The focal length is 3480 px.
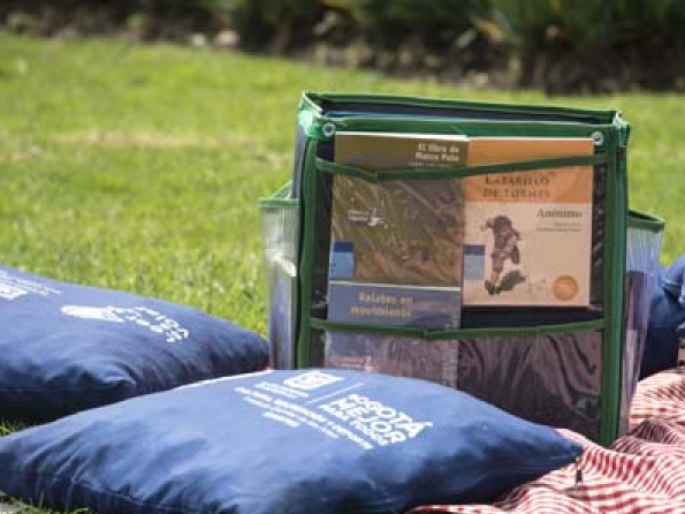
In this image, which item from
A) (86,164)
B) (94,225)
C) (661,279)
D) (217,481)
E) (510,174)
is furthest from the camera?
(86,164)

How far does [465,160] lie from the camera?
28.5 feet

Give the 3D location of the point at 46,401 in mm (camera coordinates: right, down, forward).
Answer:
(-746, 364, 8783)

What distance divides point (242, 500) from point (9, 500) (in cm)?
92

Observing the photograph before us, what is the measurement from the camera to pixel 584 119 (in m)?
9.00

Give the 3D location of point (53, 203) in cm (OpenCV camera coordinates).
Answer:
(-143, -26, 1721)

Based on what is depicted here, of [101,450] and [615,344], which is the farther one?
[615,344]

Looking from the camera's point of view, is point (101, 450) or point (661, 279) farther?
point (661, 279)

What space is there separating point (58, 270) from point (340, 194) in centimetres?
503

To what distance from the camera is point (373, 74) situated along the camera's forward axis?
82.9 feet

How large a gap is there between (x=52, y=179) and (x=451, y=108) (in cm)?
966

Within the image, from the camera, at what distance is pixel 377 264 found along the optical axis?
866 centimetres

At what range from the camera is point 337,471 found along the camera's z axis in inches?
274

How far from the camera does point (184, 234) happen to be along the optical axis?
15892 mm

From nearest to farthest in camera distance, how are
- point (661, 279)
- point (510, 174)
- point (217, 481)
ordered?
point (217, 481) → point (510, 174) → point (661, 279)

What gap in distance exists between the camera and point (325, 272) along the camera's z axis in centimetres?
871

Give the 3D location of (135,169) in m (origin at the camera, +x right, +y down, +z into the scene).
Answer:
(-1.14, -0.48, 19.24)

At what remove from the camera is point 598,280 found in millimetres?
8789

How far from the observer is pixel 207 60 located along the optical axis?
87.6ft

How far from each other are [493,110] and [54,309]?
4.30ft

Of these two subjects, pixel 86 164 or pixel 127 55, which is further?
pixel 127 55

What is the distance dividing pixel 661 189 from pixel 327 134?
9.32 metres

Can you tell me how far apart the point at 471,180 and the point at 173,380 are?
986 mm
